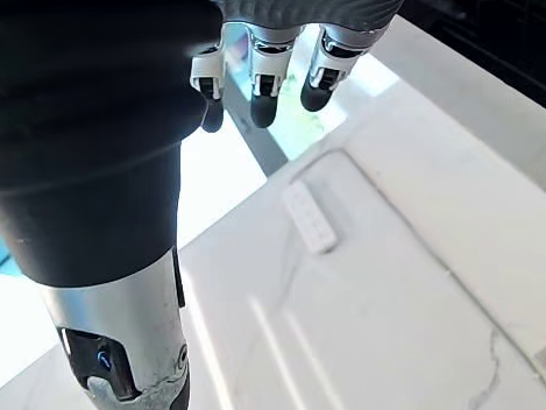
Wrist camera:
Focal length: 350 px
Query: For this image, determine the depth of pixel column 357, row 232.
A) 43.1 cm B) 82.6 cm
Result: B)
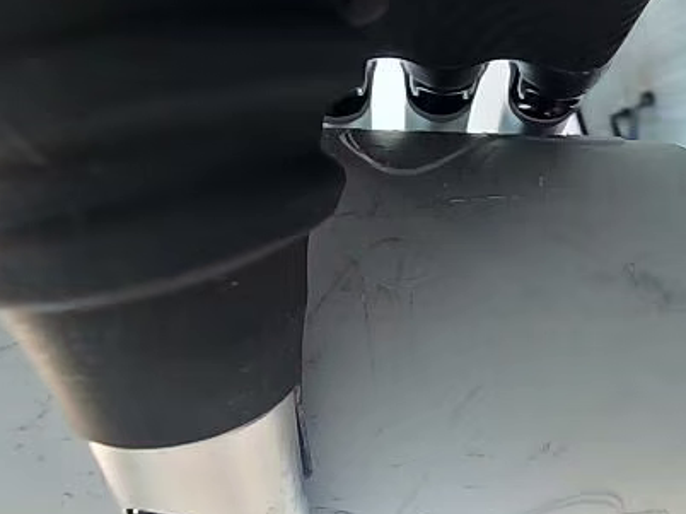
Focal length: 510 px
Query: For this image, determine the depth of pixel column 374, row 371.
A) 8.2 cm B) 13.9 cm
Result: A)
